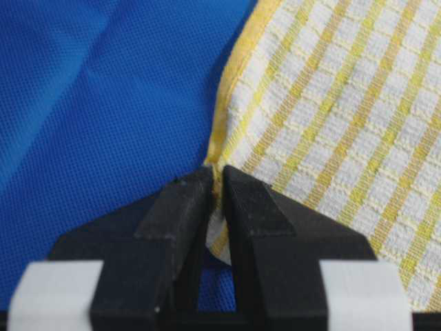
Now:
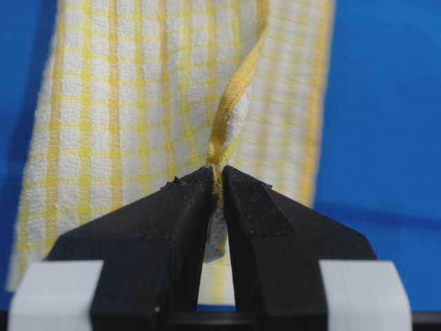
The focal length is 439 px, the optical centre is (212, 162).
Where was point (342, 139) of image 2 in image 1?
out of view
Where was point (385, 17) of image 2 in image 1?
out of view
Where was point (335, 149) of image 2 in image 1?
out of view
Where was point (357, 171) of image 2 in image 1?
out of view
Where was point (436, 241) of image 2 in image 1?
out of view
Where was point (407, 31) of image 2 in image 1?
out of view
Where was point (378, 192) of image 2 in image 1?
out of view
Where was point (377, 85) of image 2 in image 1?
out of view
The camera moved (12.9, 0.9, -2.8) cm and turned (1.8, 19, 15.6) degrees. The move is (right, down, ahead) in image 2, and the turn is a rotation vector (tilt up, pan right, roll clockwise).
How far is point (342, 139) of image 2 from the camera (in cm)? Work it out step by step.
Same point in image 1: out of view, so can't triangulate
Depth ≈ 24.6 cm
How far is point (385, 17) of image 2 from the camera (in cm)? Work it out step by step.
Same point in image 1: out of view, so can't triangulate
Depth ≈ 28.7 cm
